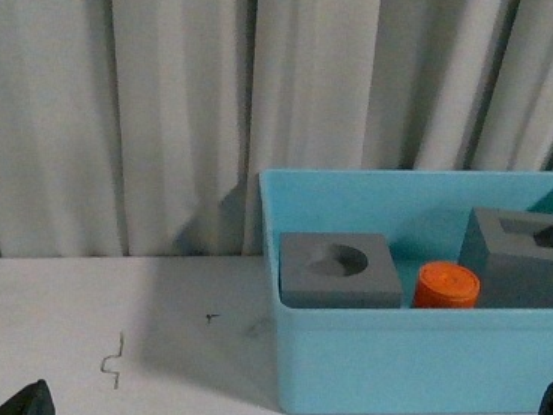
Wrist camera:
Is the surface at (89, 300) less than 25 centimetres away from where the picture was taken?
no
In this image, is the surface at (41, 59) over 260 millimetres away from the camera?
yes
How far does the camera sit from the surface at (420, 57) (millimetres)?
approx. 572 millimetres
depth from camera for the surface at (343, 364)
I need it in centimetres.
approx. 41.0 centimetres
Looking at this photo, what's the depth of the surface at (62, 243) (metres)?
approx. 0.614 metres
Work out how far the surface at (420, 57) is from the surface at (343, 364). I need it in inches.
approx. 12.0 inches
